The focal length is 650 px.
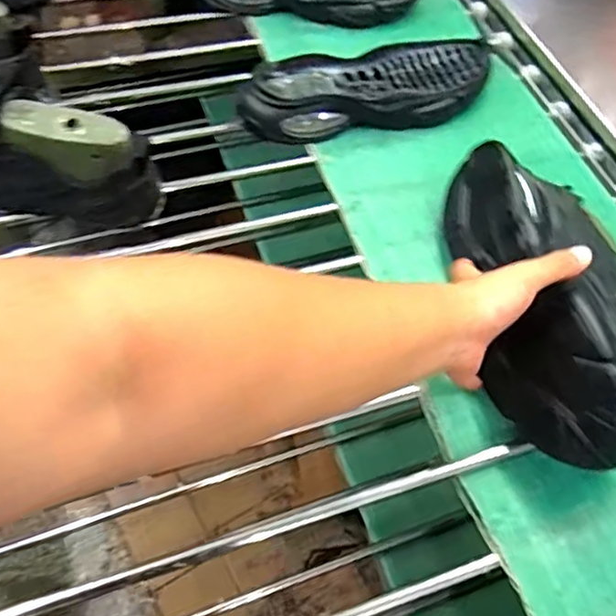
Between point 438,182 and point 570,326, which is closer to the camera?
point 570,326

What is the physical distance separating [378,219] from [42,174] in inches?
12.27

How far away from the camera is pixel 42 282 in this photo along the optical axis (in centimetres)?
24.9

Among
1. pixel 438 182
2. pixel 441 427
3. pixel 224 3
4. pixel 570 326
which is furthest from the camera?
pixel 224 3

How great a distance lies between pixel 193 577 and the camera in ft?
3.448

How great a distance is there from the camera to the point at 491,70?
2.423 feet

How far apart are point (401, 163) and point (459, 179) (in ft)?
0.302

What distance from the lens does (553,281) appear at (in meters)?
0.456

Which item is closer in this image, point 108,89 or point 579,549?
point 579,549

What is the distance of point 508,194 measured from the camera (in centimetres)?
54.2

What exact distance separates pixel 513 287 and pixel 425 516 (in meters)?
0.447

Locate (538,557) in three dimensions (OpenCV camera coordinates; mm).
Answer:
(169, 182, 478)

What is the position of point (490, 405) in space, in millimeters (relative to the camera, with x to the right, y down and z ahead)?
(153, 82, 544)

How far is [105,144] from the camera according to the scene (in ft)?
1.811

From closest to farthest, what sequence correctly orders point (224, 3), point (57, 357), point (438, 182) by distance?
1. point (57, 357)
2. point (438, 182)
3. point (224, 3)

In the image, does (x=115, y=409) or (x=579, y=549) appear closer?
(x=115, y=409)

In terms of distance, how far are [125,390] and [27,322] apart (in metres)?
0.048

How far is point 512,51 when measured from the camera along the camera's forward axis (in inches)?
31.83

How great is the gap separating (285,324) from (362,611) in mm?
249

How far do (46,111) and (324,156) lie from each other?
27.3 cm

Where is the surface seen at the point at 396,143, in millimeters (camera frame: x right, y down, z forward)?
(99, -183, 711)

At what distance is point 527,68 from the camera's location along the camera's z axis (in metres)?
0.787

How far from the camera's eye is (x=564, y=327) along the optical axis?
460 mm
